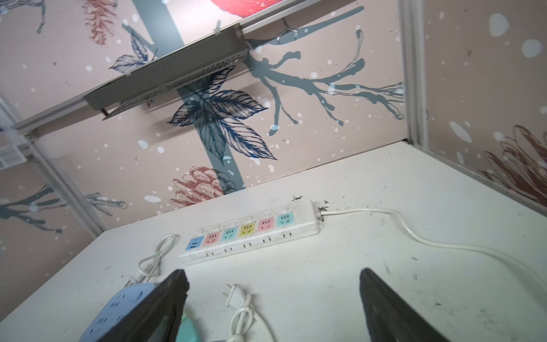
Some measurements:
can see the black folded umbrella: no
pixel of the long power strip: (251, 234)
